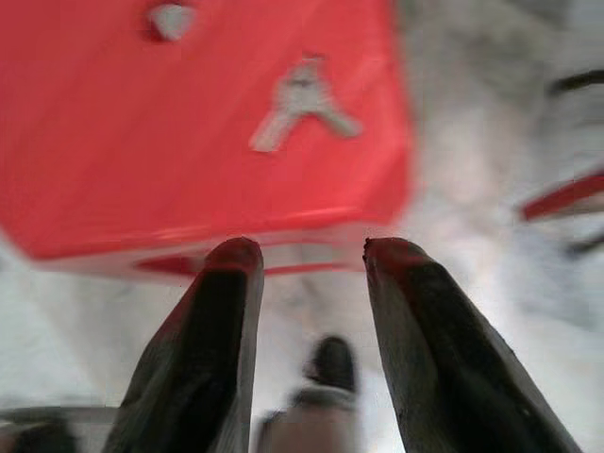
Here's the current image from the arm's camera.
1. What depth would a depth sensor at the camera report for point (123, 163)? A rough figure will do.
21 centimeters.
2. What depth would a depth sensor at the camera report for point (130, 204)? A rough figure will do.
21 centimeters.
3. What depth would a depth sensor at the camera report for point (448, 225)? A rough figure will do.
62 centimeters.
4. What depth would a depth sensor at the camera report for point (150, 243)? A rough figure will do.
20 centimeters.
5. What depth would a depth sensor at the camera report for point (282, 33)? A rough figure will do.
20 centimeters.
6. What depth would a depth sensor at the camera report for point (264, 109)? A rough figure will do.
20 centimeters.
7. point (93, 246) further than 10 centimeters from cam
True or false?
True.
